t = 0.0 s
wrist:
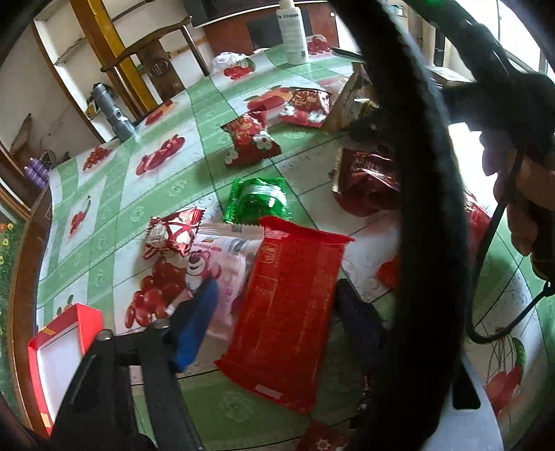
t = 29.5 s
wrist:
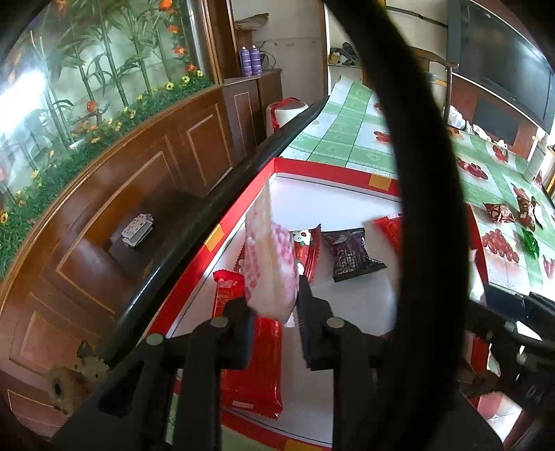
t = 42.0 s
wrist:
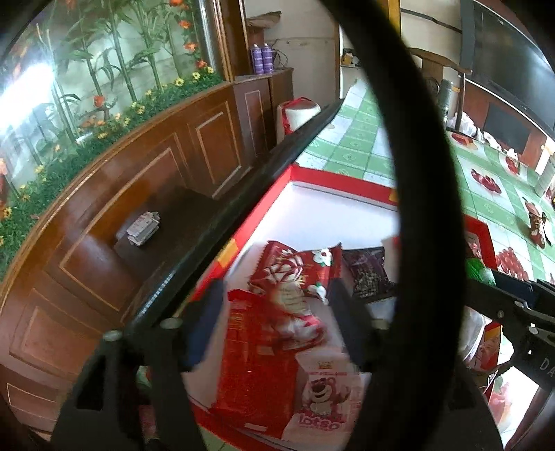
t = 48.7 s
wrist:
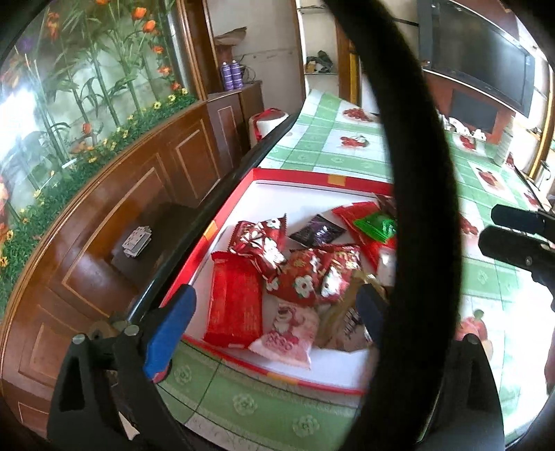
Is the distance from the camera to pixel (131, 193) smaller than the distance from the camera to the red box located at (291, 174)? No
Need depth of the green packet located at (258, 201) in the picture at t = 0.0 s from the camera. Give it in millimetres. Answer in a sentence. The camera is 145 millimeters from the green packet located at (258, 201) in the picture at t = 0.0 s.
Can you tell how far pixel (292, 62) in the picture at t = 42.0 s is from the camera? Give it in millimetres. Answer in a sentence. Its depth is about 1246 millimeters.
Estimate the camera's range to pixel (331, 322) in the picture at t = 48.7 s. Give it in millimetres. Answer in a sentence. The depth is 159 millimeters.
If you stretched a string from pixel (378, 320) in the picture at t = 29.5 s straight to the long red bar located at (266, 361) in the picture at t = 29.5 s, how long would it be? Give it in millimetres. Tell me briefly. Just about 90 millimeters.
